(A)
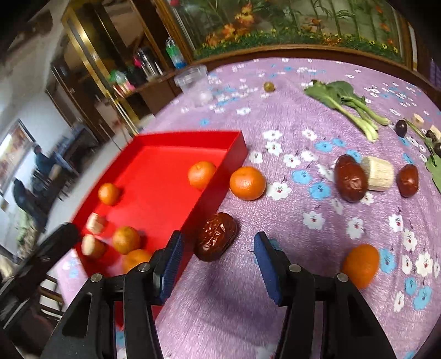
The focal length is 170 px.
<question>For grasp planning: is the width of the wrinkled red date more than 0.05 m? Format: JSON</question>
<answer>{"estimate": false}</answer>
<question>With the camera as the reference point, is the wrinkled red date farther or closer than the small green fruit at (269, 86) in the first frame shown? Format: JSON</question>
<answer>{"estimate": "closer"}</answer>
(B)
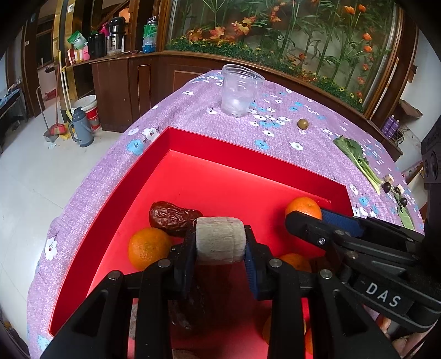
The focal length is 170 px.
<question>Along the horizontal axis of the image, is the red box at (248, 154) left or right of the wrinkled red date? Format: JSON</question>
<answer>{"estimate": "right"}</answer>
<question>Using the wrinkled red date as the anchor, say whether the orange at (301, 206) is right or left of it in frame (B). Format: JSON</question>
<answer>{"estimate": "right"}</answer>
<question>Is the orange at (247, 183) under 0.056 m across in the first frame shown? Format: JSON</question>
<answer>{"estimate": true}</answer>
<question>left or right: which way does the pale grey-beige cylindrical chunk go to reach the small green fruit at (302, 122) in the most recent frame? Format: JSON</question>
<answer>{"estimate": "right"}</answer>
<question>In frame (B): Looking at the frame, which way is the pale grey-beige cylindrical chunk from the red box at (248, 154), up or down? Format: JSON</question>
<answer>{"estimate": "down"}</answer>
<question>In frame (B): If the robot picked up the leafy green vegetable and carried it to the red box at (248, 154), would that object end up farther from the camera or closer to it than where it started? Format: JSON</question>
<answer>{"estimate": "closer"}</answer>
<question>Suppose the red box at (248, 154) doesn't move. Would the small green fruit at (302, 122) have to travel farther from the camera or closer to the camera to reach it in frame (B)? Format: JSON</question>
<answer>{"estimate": "closer"}</answer>
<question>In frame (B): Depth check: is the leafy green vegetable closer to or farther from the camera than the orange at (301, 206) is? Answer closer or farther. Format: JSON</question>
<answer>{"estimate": "farther"}</answer>
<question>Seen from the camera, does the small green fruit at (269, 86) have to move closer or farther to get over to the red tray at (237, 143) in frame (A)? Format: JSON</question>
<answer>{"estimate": "closer"}</answer>
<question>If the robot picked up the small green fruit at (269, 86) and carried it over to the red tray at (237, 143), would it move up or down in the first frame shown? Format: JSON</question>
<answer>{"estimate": "down"}</answer>
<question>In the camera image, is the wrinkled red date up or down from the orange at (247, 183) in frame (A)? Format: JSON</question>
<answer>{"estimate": "down"}</answer>
